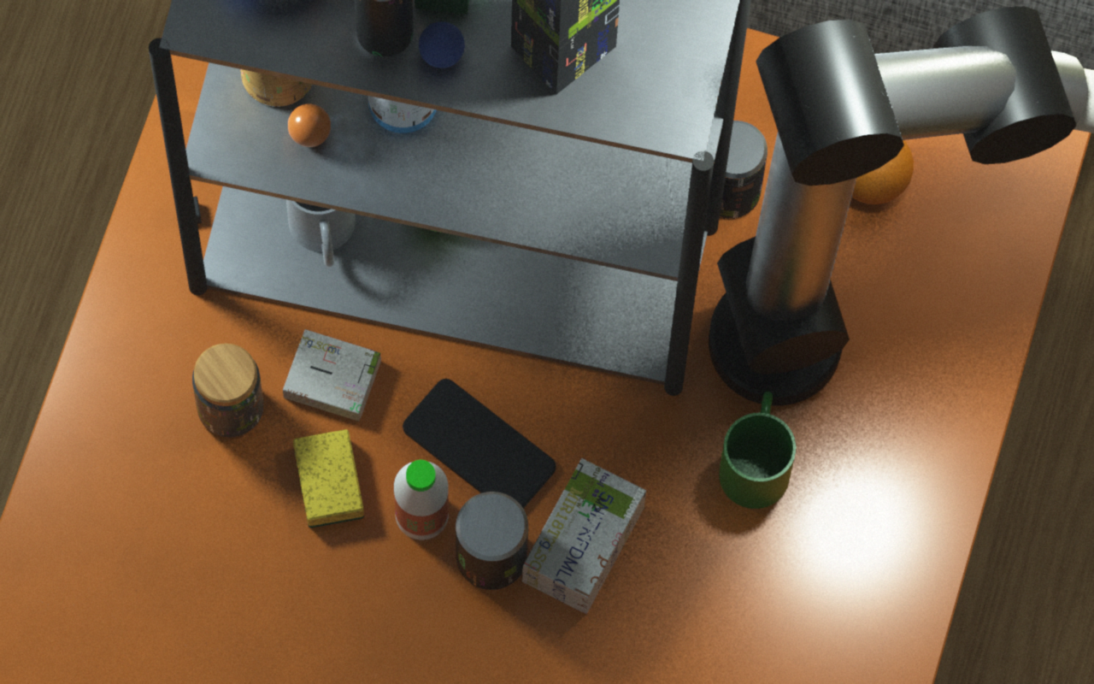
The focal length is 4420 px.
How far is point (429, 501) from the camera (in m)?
4.51
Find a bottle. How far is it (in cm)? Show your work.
Position in the image: (421, 499)
Opposite edges: (395, 499), (448, 499)
Apparent span = 448 - 395 = 53 px
Actual span ≈ 5.4 cm
Distance = focal length * actual span / apparent span = 4420 * 5.4 / 53 = 450.3 cm
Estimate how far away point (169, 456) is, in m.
4.63
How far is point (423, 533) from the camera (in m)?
4.58
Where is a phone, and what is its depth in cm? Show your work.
Position in the image: (478, 444)
Opposite edges: (421, 402), (537, 491)
Apparent span = sqrt((537 - 421)^2 + (491 - 402)^2) = 146 px
Actual span ≈ 15.6 cm
Distance = focal length * actual span / apparent span = 4420 * 15.6 / 146 = 472.3 cm
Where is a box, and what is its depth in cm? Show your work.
Position in the image: (332, 374)
Opposite edges: (293, 363), (371, 387)
Apparent span = sqrt((371 - 293)^2 + (387 - 363)^2) = 82 px
Actual span ≈ 8.7 cm
Distance = focal length * actual span / apparent span = 4420 * 8.7 / 82 = 469.0 cm
